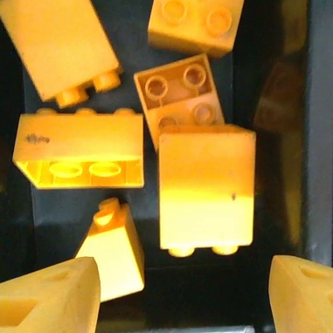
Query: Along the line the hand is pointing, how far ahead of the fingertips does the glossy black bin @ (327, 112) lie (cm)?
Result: 1.8 cm.
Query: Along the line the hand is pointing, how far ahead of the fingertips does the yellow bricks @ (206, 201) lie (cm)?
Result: 2.8 cm.
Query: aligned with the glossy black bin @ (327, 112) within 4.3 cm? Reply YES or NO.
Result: NO.
